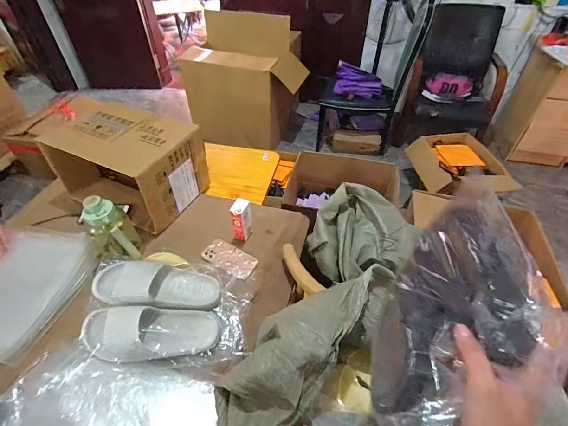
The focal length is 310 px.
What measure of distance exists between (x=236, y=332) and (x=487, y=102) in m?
2.005

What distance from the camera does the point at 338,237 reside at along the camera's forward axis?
868 mm

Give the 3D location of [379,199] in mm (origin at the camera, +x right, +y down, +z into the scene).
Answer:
(285, -39, 911)

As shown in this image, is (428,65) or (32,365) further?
(428,65)

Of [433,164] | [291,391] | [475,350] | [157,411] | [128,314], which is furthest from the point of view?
[433,164]

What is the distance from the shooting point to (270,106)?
80.76 inches

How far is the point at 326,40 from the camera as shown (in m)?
2.417

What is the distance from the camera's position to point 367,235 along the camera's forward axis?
2.830ft

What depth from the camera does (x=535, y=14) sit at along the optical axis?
1785 mm

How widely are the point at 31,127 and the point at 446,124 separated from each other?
2600 millimetres

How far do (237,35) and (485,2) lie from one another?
1.483 metres

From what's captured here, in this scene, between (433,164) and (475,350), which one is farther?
(433,164)

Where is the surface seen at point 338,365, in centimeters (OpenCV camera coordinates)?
(12.1, 34.2, 68.7)

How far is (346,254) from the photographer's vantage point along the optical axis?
0.845 metres

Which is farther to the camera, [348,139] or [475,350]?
[348,139]

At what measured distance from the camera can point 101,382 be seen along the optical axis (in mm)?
621

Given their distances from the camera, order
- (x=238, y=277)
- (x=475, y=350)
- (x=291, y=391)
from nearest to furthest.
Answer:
(x=475, y=350)
(x=291, y=391)
(x=238, y=277)

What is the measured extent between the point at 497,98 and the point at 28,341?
7.793ft

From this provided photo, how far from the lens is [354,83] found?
1.914 metres

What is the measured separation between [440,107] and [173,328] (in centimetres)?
203.1

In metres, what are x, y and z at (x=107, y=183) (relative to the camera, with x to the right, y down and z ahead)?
(-0.634, -0.108, 1.103)

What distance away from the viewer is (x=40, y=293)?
2.663 feet

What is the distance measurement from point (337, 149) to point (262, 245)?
4.623ft
